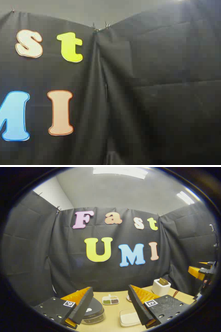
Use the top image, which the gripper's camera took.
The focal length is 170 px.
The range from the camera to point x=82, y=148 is ninety-five centimetres.
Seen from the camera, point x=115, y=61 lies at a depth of one hundred twenty-two centimetres.
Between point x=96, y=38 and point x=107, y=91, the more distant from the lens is point x=96, y=38.
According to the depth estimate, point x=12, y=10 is ninety-five centimetres from the camera.
